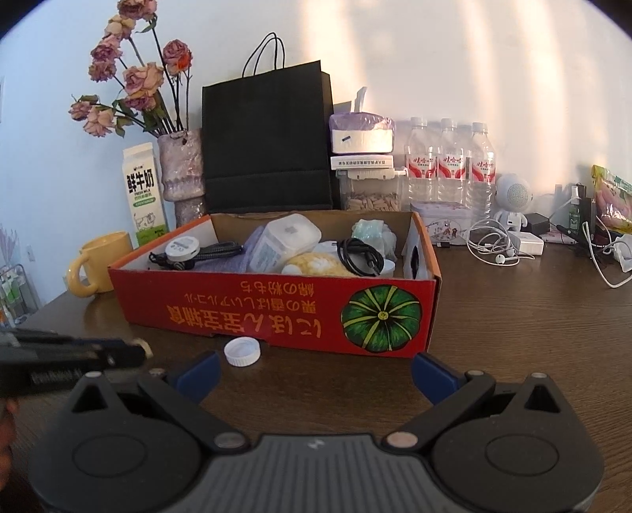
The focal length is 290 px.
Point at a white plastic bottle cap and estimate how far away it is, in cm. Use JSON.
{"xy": [242, 351], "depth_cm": 23.3}
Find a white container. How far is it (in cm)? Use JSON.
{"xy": [286, 237], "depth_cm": 27.9}
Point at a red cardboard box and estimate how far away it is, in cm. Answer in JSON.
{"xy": [354, 316], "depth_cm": 21.5}
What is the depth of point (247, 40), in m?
0.477
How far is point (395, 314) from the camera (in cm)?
20.6
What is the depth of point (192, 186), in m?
0.543
